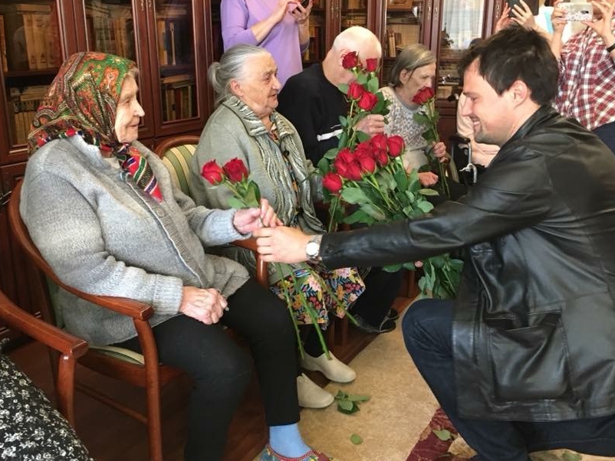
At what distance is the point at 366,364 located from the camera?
7.88 ft

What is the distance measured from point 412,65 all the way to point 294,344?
5.24 feet

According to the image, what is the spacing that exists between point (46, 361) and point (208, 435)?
1.08m

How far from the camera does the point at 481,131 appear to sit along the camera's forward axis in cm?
155

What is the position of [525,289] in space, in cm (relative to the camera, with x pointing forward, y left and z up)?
(144, -49, -13)

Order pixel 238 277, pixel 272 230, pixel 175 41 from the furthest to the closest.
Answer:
1. pixel 175 41
2. pixel 238 277
3. pixel 272 230

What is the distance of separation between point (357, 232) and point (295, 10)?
1669mm

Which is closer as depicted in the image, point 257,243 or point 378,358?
point 257,243

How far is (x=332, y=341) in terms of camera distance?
2463mm

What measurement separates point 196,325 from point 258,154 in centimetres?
66

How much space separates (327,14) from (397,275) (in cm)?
179

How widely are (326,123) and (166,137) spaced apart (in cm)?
73

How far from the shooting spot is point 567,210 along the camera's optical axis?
1372 mm

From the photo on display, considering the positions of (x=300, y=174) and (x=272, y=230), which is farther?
(x=300, y=174)

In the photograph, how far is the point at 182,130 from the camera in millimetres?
2834

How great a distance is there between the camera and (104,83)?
63.6 inches

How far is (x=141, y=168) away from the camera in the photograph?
5.48ft

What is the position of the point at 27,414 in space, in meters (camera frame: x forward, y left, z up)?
(1.27, 0.55, -0.36)

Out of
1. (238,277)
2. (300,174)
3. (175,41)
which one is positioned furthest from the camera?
(175,41)

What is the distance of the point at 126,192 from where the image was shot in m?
1.64

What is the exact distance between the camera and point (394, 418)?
81.8 inches

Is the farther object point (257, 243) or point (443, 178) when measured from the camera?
point (443, 178)

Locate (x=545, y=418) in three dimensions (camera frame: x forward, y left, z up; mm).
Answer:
(1449, -542, -429)
